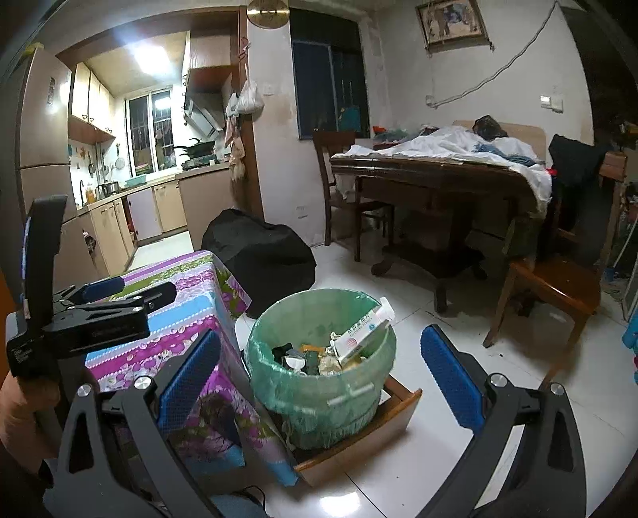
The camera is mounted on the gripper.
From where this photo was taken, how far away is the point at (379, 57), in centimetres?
The camera is 169.6 cm from the point at (379, 57).
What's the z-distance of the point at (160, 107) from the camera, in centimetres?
I'd estimate 252.1 cm.
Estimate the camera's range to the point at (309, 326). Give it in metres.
Close to 0.530 m.
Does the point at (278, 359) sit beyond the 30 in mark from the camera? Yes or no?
no
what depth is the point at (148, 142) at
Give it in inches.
That's 104.3 in.
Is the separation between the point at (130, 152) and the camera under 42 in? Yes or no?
no
